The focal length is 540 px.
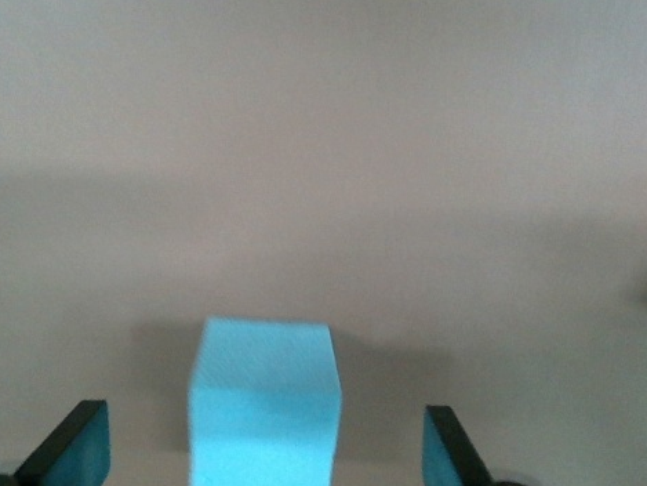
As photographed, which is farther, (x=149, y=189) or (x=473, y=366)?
(x=473, y=366)

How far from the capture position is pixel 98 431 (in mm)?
143

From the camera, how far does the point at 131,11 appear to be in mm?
220

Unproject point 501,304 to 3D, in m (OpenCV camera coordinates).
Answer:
(0.090, 0.031, 0.276)

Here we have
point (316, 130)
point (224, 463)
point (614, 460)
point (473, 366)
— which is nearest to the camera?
point (224, 463)

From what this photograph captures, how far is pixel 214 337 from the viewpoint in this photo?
246 millimetres

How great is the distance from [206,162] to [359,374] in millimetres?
135

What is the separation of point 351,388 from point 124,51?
0.198 meters

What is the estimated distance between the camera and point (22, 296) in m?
0.257

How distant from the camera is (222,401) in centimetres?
20.4

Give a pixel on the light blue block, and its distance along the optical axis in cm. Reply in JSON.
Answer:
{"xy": [265, 416], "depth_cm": 20.6}

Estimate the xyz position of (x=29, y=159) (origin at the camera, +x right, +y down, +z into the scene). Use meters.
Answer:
(-0.134, -0.038, 0.237)

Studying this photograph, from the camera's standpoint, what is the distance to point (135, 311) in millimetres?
263

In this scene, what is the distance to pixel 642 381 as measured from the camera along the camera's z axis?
0.977 feet

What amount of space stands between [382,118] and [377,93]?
0.037 ft

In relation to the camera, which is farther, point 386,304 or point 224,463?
point 386,304

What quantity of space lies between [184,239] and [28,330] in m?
0.095

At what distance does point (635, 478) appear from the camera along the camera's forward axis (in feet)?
1.046
